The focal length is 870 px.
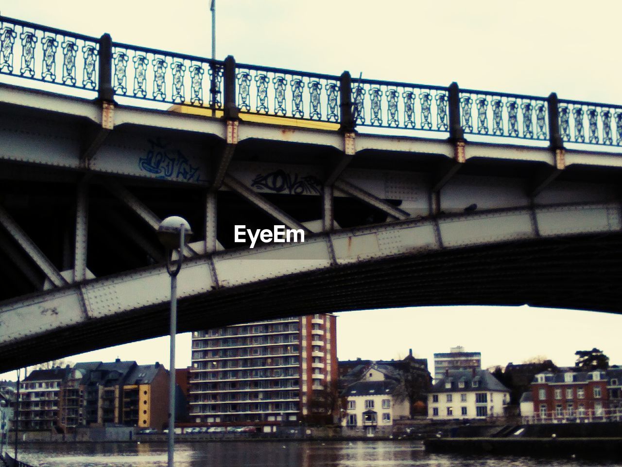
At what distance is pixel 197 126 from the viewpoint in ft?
50.2

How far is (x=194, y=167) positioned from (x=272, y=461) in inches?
2106

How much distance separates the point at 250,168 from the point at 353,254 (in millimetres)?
2592

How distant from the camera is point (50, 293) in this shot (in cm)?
1389

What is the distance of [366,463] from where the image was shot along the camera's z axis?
57.8m

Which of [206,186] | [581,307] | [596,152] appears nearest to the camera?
[206,186]

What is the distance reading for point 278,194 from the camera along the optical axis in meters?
17.1

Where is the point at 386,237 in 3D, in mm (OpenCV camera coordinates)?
(1487, 72, 17266)

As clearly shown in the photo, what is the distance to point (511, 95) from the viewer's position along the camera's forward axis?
19234mm

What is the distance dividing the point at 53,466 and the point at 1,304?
49.7m

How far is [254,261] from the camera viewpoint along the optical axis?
16.0 metres

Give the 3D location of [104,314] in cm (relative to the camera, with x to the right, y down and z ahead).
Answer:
(-340, 133, 1435)

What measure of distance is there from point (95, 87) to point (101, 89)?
19.4 inches

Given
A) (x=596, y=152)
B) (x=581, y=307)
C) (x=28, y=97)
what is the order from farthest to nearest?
1. (x=581, y=307)
2. (x=596, y=152)
3. (x=28, y=97)

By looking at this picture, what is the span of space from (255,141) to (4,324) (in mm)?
5436

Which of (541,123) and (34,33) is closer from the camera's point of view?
(34,33)

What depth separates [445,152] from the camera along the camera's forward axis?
691 inches

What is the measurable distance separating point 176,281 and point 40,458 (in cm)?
7209

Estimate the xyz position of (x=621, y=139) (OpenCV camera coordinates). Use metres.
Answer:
(7.13, -2.15, 20.05)

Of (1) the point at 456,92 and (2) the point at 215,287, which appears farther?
(1) the point at 456,92

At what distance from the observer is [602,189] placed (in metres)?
20.0

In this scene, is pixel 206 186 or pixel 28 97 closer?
pixel 28 97

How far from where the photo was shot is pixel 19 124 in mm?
14055
